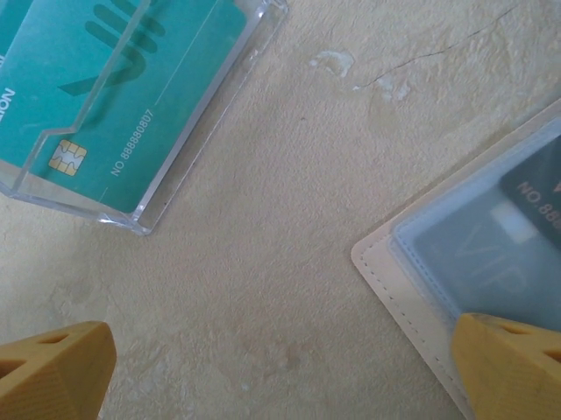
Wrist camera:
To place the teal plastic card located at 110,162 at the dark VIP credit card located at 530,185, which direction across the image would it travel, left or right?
Right.

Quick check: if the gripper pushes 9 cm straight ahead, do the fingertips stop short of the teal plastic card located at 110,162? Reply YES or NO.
NO.

